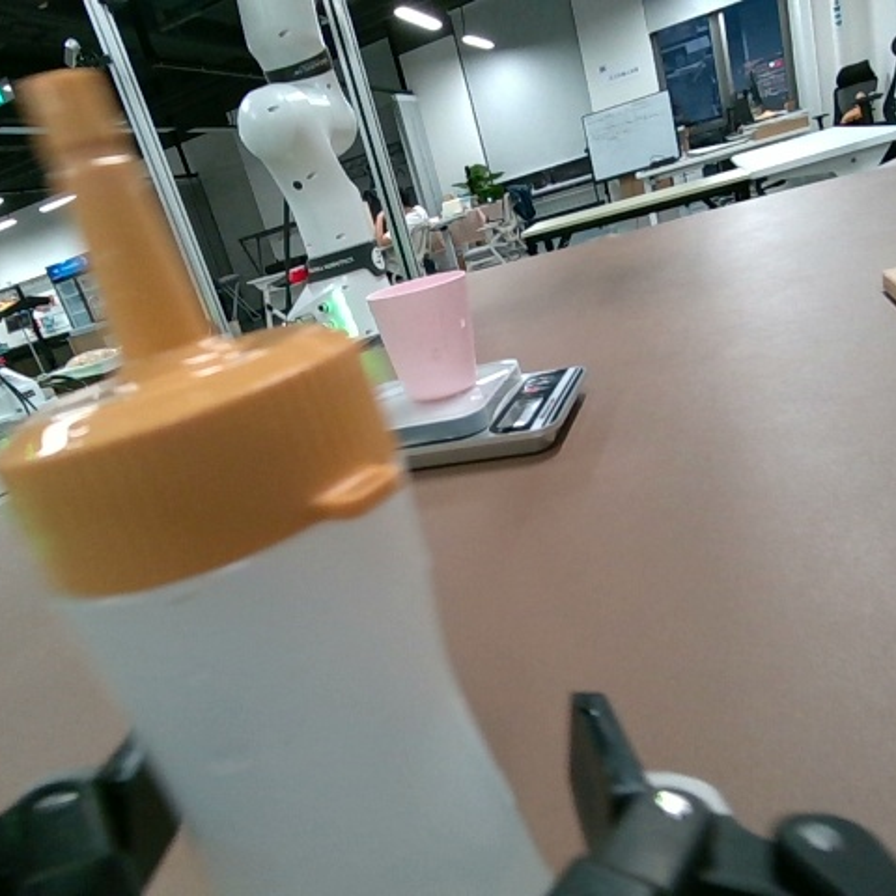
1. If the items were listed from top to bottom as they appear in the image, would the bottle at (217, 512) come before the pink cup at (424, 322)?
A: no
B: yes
A: no
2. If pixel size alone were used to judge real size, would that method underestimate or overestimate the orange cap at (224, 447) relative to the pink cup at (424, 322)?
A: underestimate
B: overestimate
B: overestimate
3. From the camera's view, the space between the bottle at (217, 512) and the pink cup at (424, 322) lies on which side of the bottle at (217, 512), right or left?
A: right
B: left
A: right
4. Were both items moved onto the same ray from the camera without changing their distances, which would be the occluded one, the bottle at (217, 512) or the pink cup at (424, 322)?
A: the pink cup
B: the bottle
A: the pink cup
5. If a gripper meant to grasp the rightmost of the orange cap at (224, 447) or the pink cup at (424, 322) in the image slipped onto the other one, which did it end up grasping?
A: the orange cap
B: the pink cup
A: the orange cap
